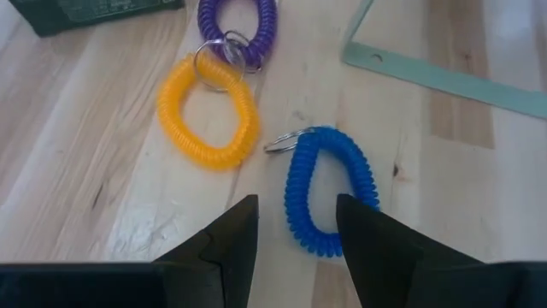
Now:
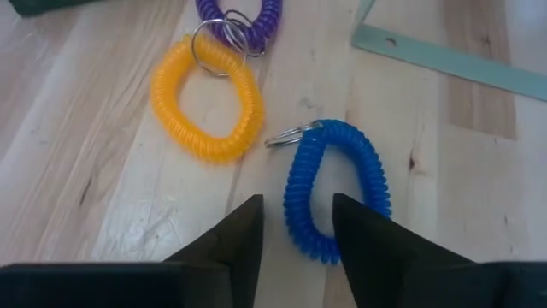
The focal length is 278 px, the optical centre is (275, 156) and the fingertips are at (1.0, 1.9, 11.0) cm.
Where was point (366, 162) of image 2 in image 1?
[356, 165]
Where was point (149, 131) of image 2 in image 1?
[155, 141]
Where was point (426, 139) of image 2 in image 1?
[409, 148]
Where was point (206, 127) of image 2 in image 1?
[207, 137]
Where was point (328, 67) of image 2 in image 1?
[319, 81]
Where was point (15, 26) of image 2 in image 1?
[33, 46]
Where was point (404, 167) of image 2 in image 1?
[389, 174]
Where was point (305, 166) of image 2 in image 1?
[301, 169]
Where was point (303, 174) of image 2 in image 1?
[300, 175]
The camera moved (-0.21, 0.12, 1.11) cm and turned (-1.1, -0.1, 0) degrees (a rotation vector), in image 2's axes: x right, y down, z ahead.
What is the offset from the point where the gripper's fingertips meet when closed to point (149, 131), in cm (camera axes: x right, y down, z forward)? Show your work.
Same point in image 1: (155, 141)
Lens distortion: small
With the camera's turn undone = (155, 141) rotated by (1.1, 0.1, 0) degrees = (155, 136)
Parallax in x = 155 − 149 = 6 px, too small to triangulate
Depth ≈ 11.5 cm
Right of the camera = (x − centre x) × depth / focal length = (149 − 275) × 11.5 / 278 = -5.2 cm
Down from the camera = (y − centre y) × depth / focal length = (131 − 156) × 11.5 / 278 = -1.0 cm
Offset = (right, down, depth) − fingertips = (-5.2, -1.0, 11.5) − (1.0, 1.9, 11.0) = (-6.2, -2.9, 0.5) cm
Would closing now pinch that exact spot? no
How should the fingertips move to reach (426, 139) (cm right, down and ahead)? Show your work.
Same point in image 1: (409, 148)
Lens distortion: small
With the camera's turn undone = (409, 148) rotated by (1.1, 0.1, 0) degrees = (410, 143)
Parallax in x = 410 − 426 = -16 px
Pixels from centre = 410 − 275 = 135 px
Depth = (focal length × move right − pixels from centre × move ahead) / parallax = (278 × (-0.21) − 135 × 1.11) / (-16) = (-58.38 − 149.85) / (-16) = -208.23 / (-16) = 13.0 cm
Right of the camera = (x − centre x) × depth / focal length = (426 − 275) × 13.0 / 278 = 7.1 cm
Down from the camera = (y − centre y) × depth / focal length = (139 − 156) × 13.0 / 278 = -0.8 cm
Offset = (right, down, depth) − fingertips = (7.1, -0.8, 13.0) − (1.0, 1.9, 11.0) = (6.1, -2.7, 2.0) cm
Would closing now pinch that exact spot? no
